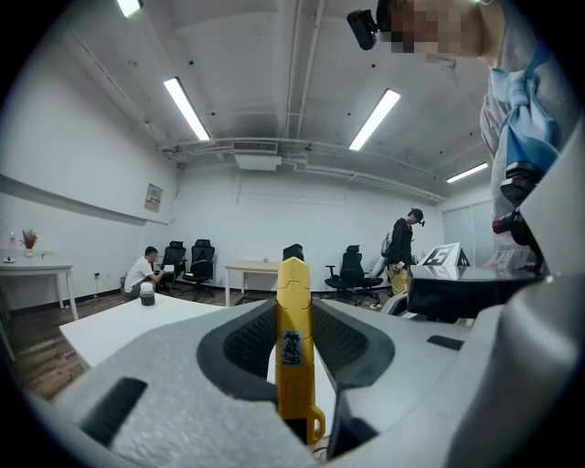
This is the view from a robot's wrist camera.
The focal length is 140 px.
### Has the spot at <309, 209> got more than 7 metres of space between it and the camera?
No.

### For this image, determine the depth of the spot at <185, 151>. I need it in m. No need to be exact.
2.3 metres.

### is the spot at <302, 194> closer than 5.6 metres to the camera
Yes.

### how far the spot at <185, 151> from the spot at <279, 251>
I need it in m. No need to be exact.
3.1 metres.

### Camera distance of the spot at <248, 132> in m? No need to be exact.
2.5 metres.

